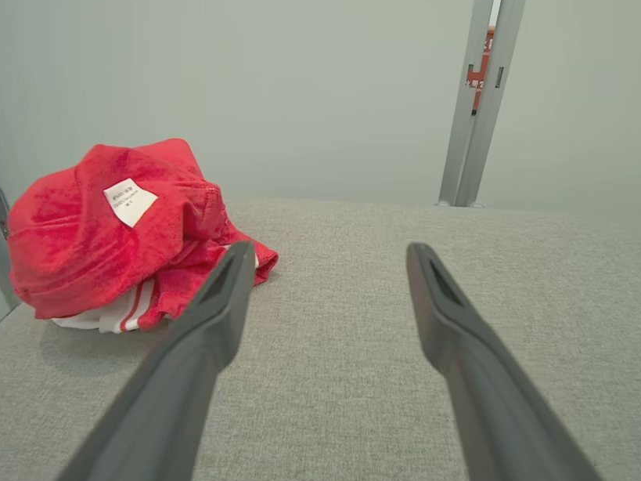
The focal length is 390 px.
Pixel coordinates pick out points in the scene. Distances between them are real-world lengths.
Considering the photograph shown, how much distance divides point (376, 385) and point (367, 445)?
39mm

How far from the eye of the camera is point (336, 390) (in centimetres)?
23.5

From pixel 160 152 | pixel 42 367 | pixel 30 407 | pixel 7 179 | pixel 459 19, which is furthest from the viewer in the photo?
pixel 7 179

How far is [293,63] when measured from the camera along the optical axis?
66.6 centimetres

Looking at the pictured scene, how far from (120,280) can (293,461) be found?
14.3 cm

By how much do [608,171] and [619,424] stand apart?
68.8cm

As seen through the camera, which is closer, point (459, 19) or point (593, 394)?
point (593, 394)

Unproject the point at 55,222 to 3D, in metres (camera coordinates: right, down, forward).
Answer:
(-0.160, -0.011, 0.227)

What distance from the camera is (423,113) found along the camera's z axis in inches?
27.46

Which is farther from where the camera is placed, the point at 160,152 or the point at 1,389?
the point at 160,152

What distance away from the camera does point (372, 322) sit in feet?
0.93

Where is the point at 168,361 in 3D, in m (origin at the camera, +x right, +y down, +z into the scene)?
(-0.028, 0.022, 0.069)

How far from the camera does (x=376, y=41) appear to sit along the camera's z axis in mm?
642

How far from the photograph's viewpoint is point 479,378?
6.7 centimetres

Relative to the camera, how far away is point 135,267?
9.10 inches

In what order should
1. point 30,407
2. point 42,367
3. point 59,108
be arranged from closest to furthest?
1. point 30,407
2. point 42,367
3. point 59,108

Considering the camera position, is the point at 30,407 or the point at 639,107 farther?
the point at 639,107

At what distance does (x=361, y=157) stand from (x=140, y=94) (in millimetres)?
432

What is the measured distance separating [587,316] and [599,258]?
4.13 inches

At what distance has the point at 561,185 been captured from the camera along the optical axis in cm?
75.1

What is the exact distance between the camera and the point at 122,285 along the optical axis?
0.745 ft

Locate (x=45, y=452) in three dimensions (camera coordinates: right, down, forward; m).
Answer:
(-0.150, 0.116, 0.203)

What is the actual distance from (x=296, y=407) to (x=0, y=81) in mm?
864
